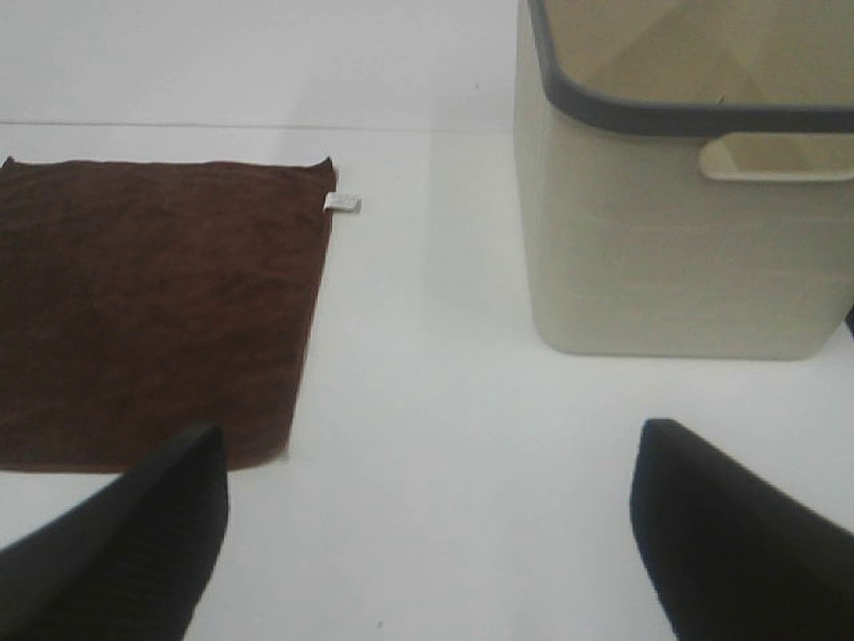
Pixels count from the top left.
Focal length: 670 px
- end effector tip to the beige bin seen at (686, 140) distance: 29.4 cm
